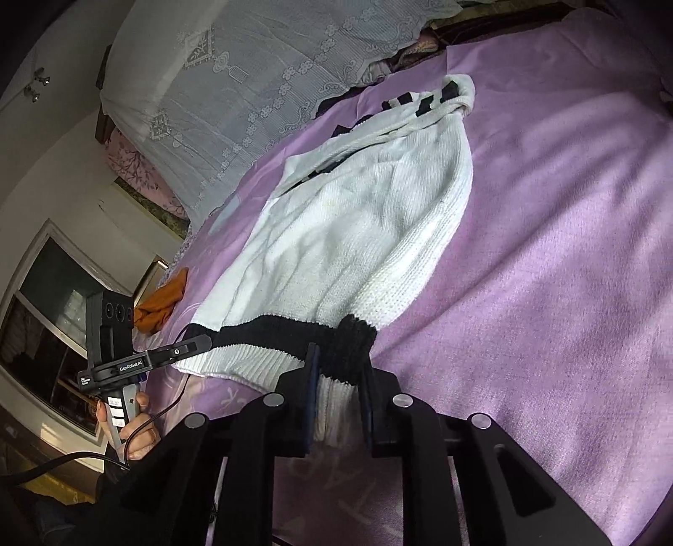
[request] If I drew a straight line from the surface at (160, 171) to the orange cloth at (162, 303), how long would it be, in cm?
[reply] Best guess: 89.7 cm.
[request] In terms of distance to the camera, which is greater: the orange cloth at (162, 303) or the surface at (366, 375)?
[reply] The orange cloth at (162, 303) is the more distant one.
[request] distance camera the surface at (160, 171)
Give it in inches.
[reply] It's 38.6 in away.
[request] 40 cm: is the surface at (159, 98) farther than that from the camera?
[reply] yep
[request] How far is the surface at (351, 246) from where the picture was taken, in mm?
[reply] I'd estimate 179 mm.
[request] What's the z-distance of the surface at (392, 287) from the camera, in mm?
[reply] It's 132 mm away.
